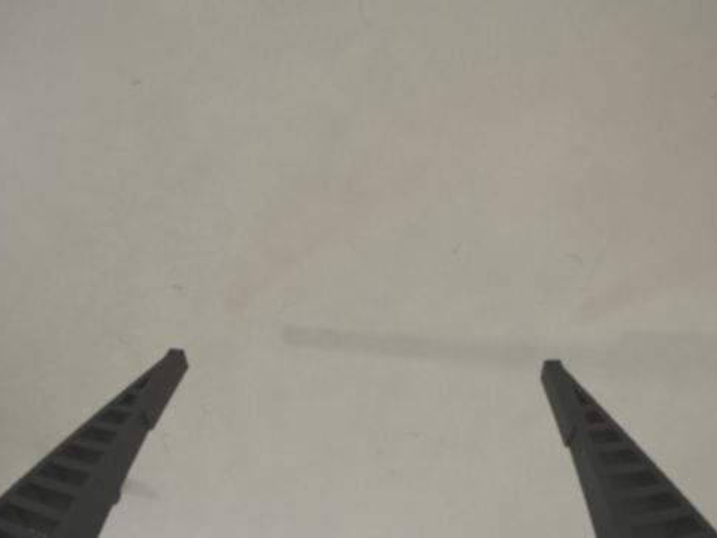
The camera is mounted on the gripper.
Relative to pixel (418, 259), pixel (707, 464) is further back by 3 centimeters.
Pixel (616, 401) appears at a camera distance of 15 centimeters.
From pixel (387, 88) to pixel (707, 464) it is 22 centimeters.
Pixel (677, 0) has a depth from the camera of 9 centimeters.
